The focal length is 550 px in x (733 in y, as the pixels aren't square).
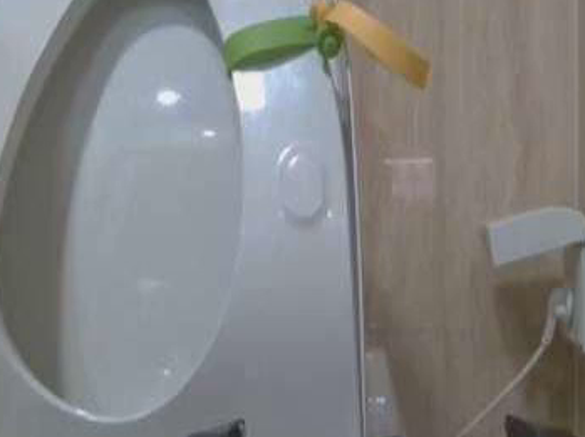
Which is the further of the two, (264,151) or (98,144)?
(98,144)

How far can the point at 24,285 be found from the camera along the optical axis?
19.26 inches

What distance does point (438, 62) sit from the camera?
2.510 ft

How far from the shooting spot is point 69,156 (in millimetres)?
526

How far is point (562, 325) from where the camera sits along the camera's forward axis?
26.53 inches

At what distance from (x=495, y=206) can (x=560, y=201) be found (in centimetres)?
9.2

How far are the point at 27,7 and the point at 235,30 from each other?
0.190 meters

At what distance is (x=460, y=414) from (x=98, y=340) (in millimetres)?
485

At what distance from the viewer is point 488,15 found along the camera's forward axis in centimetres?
75.6

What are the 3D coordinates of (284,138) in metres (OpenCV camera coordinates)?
(-0.005, -0.047, 0.436)

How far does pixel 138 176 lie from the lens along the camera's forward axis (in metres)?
0.524

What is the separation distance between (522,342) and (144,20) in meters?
0.567

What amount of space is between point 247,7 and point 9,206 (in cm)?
23.3

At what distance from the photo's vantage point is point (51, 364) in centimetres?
50.5

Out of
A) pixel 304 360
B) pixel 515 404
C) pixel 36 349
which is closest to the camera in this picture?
pixel 304 360

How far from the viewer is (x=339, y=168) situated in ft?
1.372

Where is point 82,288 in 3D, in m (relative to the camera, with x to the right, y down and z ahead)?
(-0.187, 0.048, 0.516)

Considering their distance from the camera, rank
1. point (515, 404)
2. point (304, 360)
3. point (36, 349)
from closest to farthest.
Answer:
point (304, 360) → point (36, 349) → point (515, 404)

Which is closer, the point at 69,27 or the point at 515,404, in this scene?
the point at 69,27

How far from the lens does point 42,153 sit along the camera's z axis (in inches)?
19.86

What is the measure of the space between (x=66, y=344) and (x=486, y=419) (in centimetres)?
53.3

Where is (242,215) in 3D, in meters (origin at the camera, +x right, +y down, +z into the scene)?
(-0.037, -0.002, 0.423)
